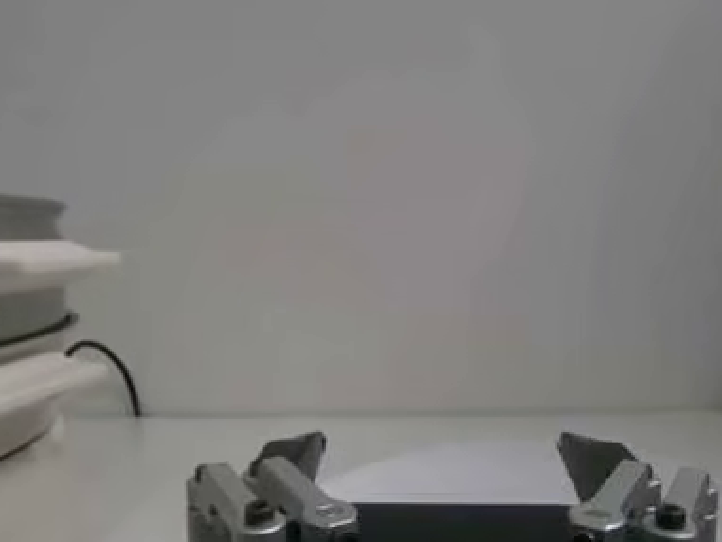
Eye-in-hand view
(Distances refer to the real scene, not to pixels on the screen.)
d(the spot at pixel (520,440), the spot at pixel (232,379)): 31.0 cm
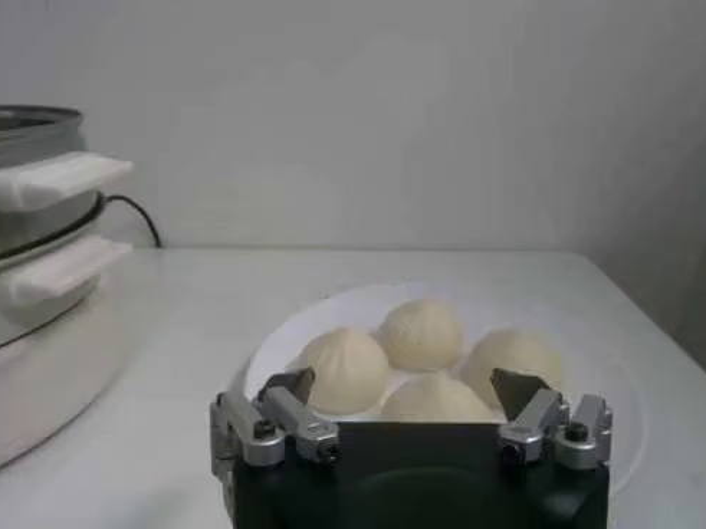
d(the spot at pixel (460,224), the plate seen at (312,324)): 32.6 cm
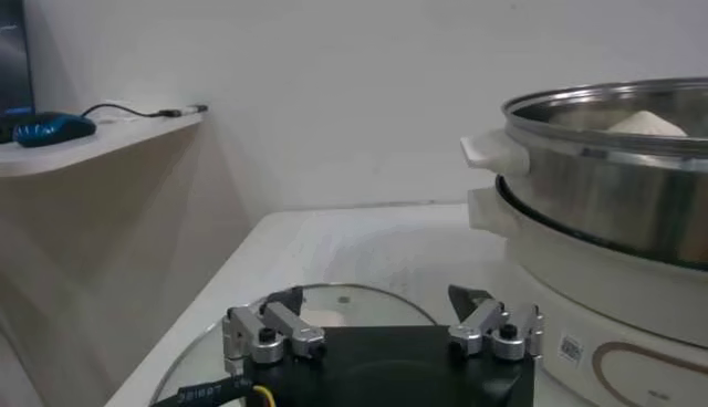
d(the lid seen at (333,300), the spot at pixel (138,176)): 55.5 cm
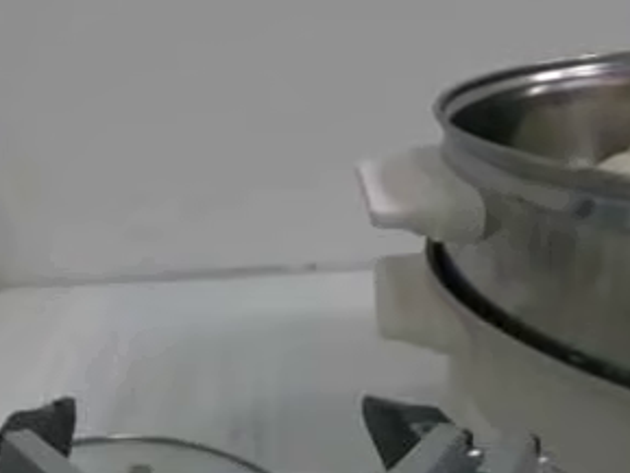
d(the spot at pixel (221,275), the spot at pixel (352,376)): 21.5 cm
